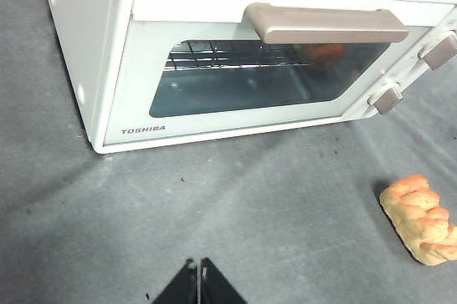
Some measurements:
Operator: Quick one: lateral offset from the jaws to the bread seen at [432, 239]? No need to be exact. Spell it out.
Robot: Ten inches to the right.
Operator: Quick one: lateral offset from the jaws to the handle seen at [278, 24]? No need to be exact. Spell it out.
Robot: Two inches to the right.
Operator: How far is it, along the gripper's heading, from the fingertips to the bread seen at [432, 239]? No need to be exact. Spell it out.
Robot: Ten inches.
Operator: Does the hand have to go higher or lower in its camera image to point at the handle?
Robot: Up.
